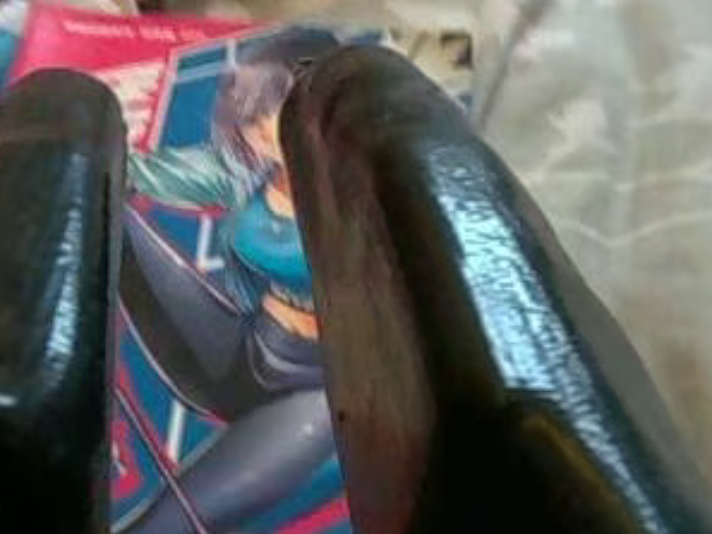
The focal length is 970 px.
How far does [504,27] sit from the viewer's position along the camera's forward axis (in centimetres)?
33.2

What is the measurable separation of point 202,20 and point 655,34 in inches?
5.97

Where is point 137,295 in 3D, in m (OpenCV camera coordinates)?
(-0.057, 0.008, 0.246)

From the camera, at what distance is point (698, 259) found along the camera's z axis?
28.3 centimetres

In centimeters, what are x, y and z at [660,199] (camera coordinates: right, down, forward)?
(8.6, -2.0, 29.5)

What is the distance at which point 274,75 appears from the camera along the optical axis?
0.294 m

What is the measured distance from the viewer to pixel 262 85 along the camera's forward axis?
0.292 metres

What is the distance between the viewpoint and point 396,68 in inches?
3.65

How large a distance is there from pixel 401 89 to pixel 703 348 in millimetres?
202

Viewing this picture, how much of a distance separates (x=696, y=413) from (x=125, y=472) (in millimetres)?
141

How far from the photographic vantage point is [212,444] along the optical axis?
22.5cm

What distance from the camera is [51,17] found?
29.9 centimetres

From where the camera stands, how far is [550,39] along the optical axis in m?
0.331

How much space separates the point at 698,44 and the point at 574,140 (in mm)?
65

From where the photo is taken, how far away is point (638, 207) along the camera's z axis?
292 mm

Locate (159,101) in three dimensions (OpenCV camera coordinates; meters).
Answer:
(-0.060, -0.050, 0.284)

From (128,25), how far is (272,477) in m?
0.159
